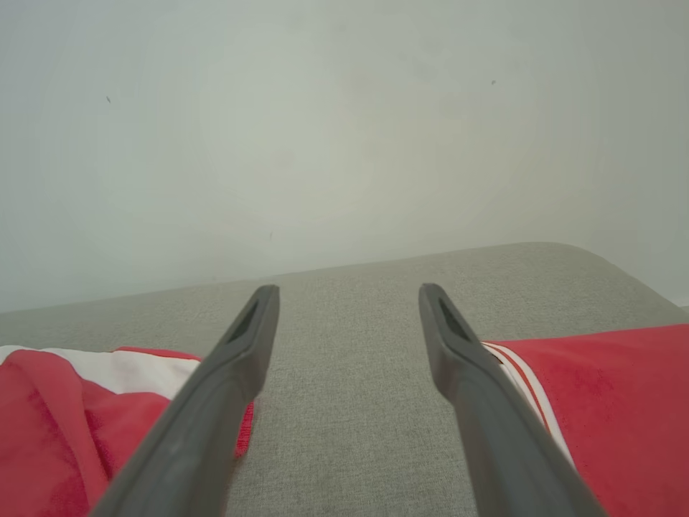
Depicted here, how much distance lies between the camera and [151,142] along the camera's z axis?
0.473 meters

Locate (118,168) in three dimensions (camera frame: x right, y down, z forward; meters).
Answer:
(-0.306, -0.122, 0.486)

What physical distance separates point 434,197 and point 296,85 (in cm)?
23.2

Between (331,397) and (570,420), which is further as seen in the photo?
(331,397)

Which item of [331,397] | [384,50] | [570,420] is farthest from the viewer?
[384,50]

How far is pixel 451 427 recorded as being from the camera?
8.57 inches

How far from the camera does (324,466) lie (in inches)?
8.11

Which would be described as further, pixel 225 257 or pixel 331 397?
pixel 225 257

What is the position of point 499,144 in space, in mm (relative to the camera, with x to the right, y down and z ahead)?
(201, -147, 445)

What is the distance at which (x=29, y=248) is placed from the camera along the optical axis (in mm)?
527

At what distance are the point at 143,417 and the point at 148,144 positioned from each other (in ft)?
1.274

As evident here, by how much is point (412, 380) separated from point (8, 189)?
1.970ft

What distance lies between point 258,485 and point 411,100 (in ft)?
1.375

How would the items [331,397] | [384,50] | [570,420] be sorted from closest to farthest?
[570,420], [331,397], [384,50]

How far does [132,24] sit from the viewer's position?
1.372 ft

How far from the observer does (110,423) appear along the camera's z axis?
204mm

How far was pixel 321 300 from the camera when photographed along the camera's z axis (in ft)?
1.125

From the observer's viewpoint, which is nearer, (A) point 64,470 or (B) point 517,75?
(A) point 64,470

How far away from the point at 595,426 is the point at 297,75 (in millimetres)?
450

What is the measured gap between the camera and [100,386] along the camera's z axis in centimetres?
25.3

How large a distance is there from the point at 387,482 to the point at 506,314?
0.184 metres

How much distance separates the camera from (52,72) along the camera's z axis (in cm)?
43.7

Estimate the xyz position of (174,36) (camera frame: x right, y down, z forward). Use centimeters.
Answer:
(-20.7, -26.8, 42.6)
